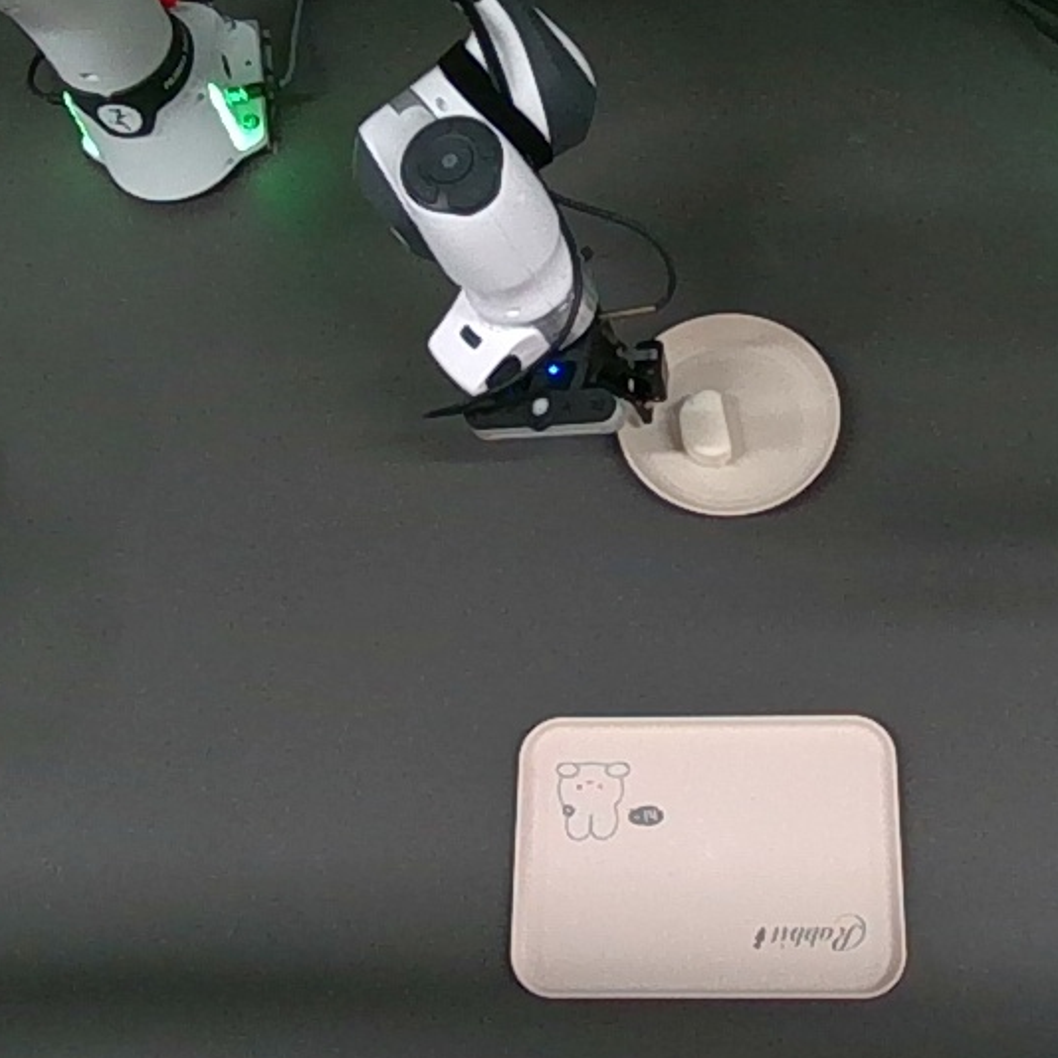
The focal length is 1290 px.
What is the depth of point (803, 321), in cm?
118.7
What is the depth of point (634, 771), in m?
1.05
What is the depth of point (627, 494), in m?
1.14
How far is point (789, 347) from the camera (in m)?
1.16
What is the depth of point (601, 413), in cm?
94.7
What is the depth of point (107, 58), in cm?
110.3
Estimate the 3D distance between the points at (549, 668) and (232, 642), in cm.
27.4
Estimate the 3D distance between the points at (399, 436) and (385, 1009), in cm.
48.9
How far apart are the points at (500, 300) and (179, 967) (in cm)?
58.1
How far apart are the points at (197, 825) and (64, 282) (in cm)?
55.5
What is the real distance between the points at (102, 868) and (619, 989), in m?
0.43
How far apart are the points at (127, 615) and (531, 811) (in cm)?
39.8
